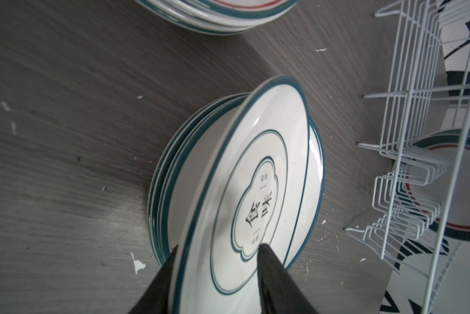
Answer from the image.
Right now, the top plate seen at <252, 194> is 1.7 inches from the gripper tips.
